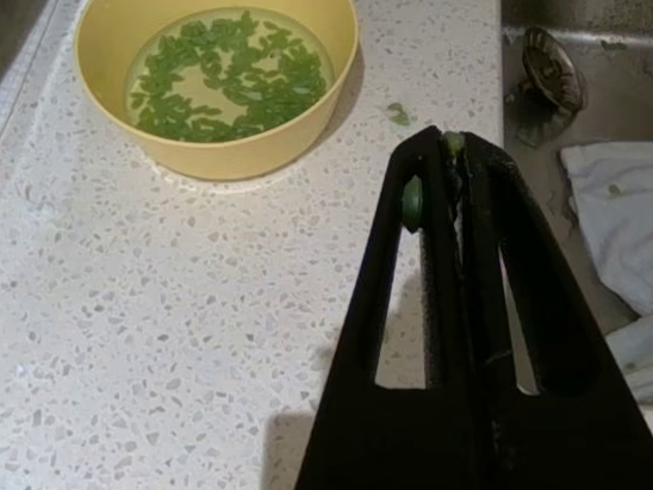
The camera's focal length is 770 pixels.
Based on this photo, what's the distance between the point at [4, 348] and the point at [114, 439] (cm)? 6.3
Is the point at [273, 5] less than 80 centimetres away from where the picture was taken? Yes.
At what distance from the camera does the point at [114, 439] appear (cm)? 30.5
So how far away from us is the point at [4, 348] in this picture (cm)? 32.6
Estimate the camera's range to the point at [188, 87]. Use cm. 35.4
From this vantage point, how far off is the point at [244, 113] (cm)? 34.4
In this picture, how far from the camera is the point at [395, 67] (cm)? 35.1
From this vantage point, how far off is the point at [178, 274] (cm)? 32.7
